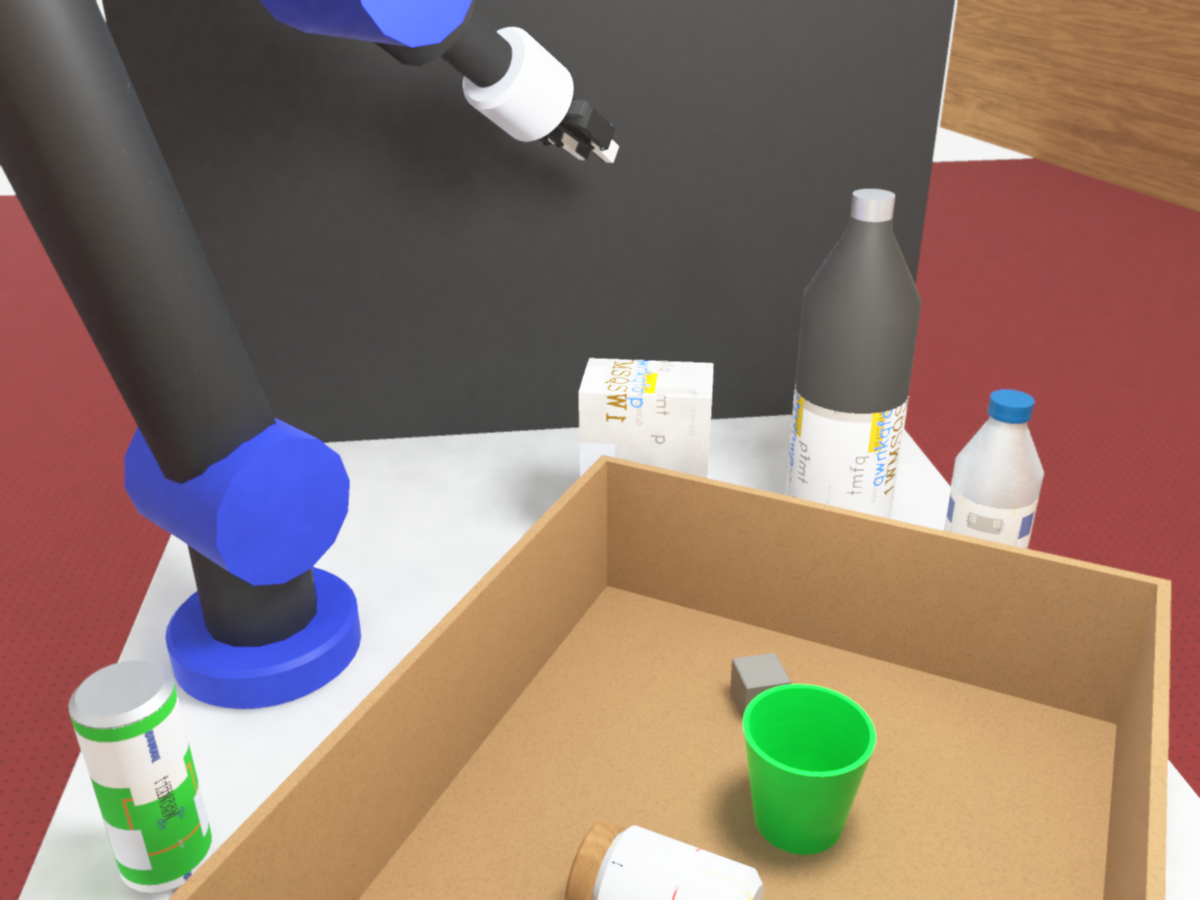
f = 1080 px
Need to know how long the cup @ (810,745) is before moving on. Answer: 96 mm
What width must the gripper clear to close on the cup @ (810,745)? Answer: 66 mm
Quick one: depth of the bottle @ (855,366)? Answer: 803 mm
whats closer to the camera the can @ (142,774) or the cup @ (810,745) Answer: the can
